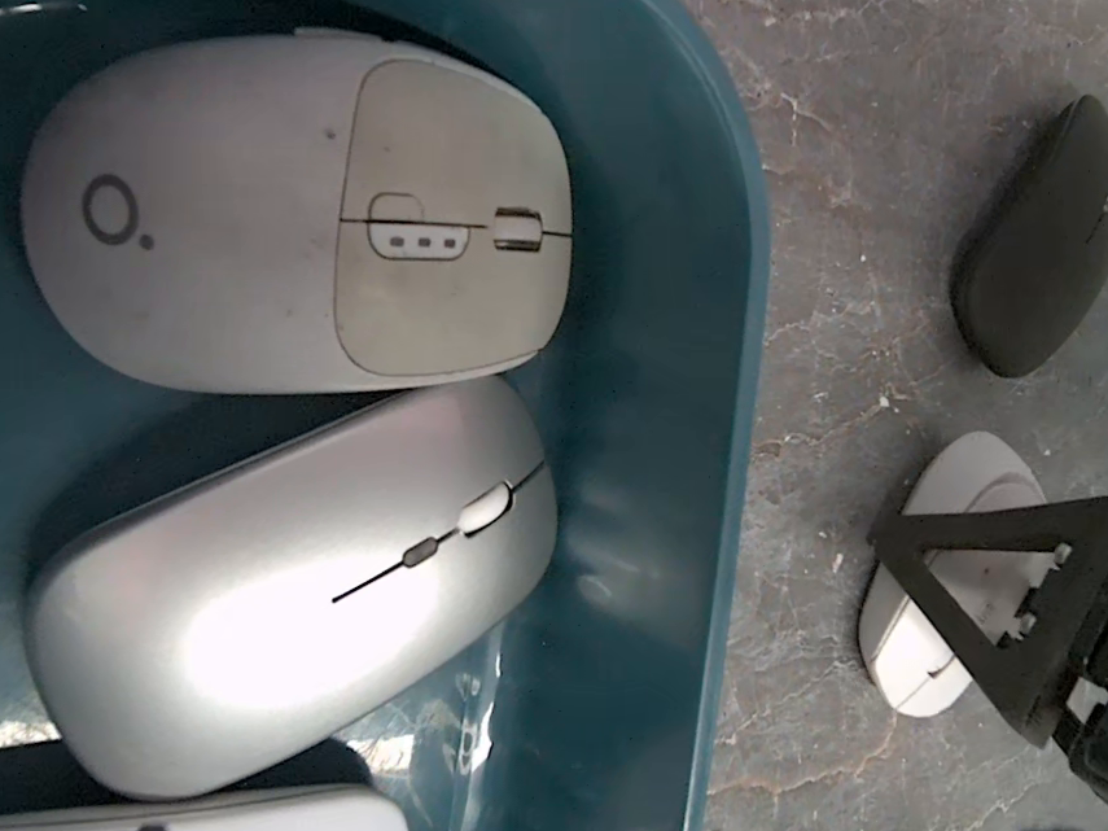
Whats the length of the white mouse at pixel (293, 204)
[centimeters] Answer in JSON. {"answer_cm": 10.4}
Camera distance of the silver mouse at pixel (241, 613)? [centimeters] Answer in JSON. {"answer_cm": 16.3}
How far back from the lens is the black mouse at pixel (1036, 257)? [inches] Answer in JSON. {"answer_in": 12.2}
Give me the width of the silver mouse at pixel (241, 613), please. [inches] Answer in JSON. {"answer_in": 2.2}
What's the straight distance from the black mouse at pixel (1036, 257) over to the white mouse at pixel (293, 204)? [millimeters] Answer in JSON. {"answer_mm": 267}
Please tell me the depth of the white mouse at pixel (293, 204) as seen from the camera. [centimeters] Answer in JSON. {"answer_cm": 15.0}
